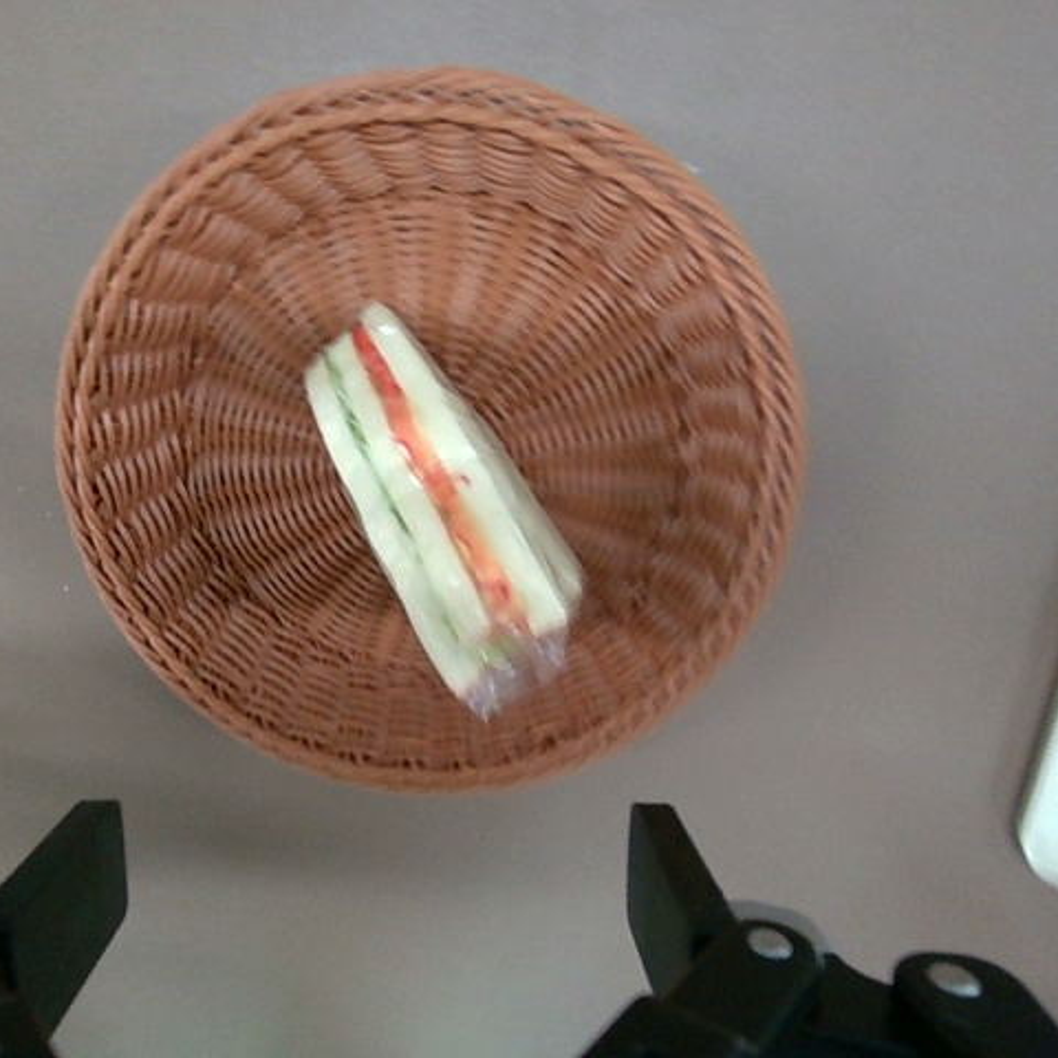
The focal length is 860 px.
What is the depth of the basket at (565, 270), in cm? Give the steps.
Real size: about 28.7 cm
Opposite edges: (57, 451), (801, 410)
Size in the image = sqrt((801 - 57)^2 + (451 - 410)^2) = 745 px
Depth = focal length * real size / size in the image = 860 * 28.7 / 745 = 33.1 cm
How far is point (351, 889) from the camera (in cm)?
48.1
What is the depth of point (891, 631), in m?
0.410
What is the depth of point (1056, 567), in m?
0.396
